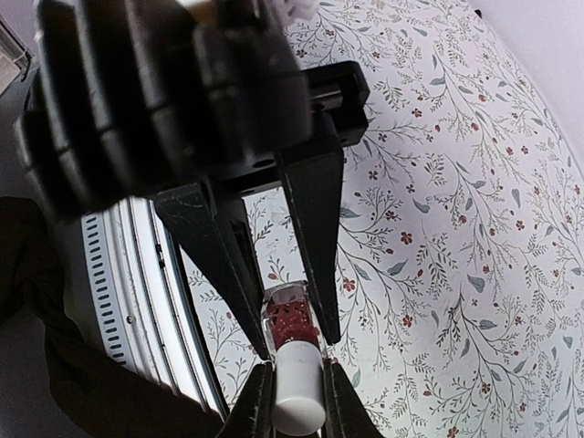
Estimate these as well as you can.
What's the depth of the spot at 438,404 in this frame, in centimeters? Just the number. 31.8
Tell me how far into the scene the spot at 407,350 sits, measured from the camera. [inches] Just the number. 13.4
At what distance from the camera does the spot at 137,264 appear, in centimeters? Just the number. 36.1
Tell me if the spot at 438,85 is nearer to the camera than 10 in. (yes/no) No
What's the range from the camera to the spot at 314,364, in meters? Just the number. 0.087
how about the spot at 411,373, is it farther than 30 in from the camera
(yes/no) No
